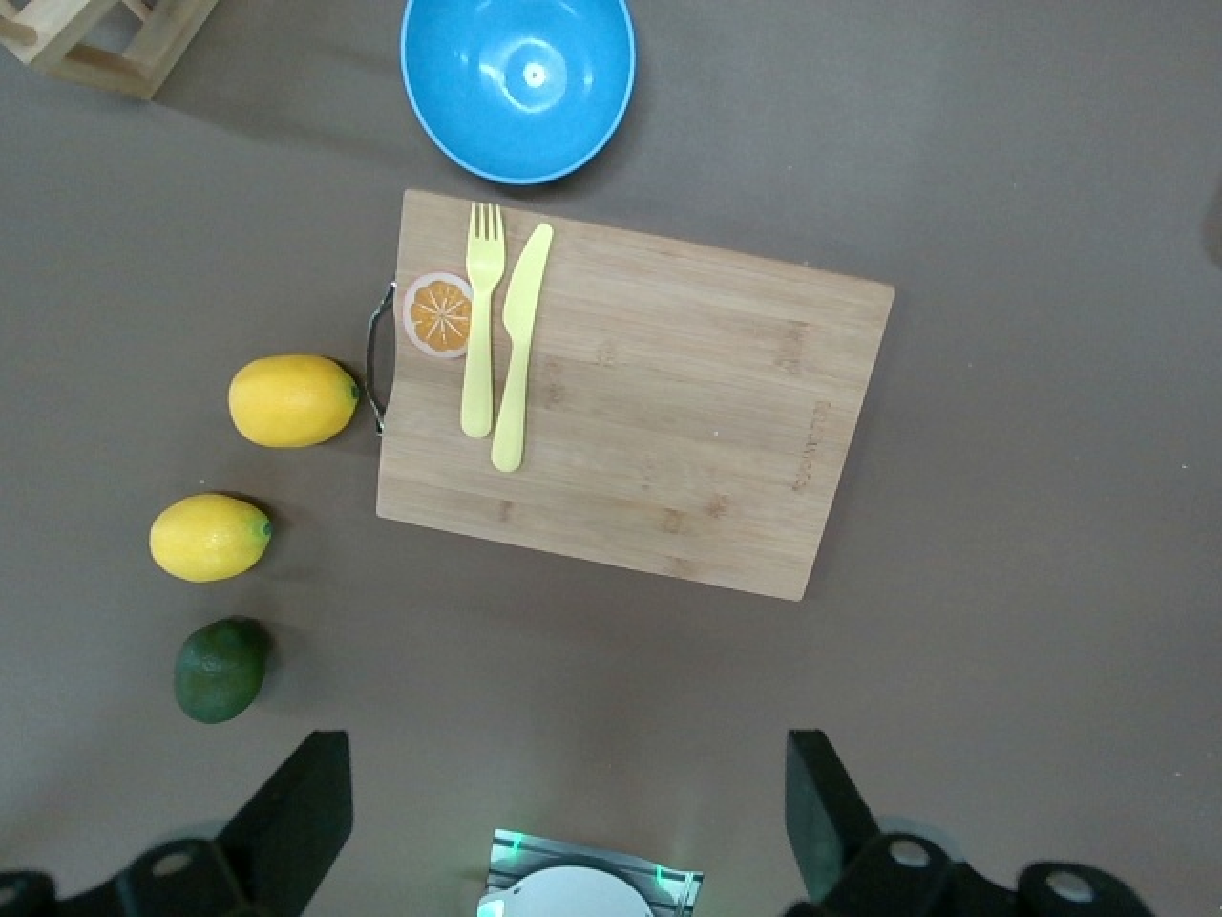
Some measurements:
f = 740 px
the orange located at 440,297 real width: 2 in
camera depth of the dark green fruit located at 222,658: 22 in
the blue bowl located at 520,85 z-depth: 18 in
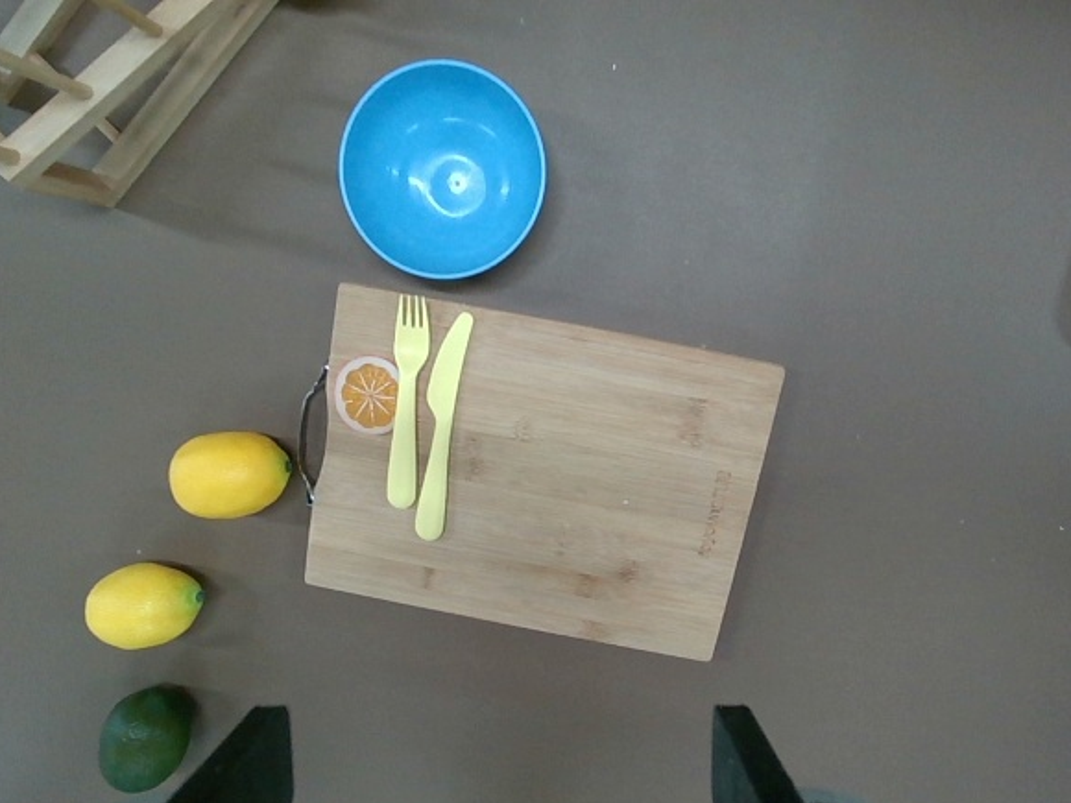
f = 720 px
the blue bowl located at 442,165 real width: 5 in
camera depth of the dark green fruit located at 146,728: 22 in
the wooden cutting board located at 610,451 z-depth: 21 in
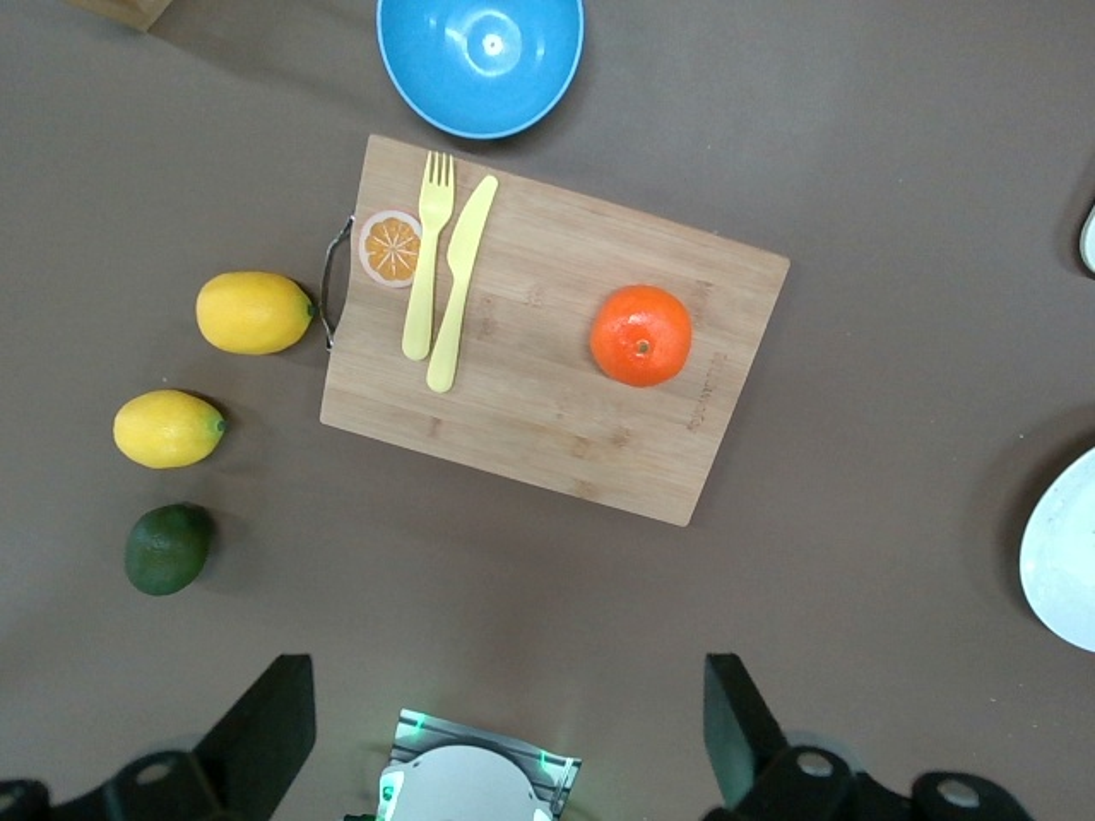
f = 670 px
camera depth of the blue bowl located at 481,67: 18 in
the dark green fruit located at 168,537 z-depth: 22 in
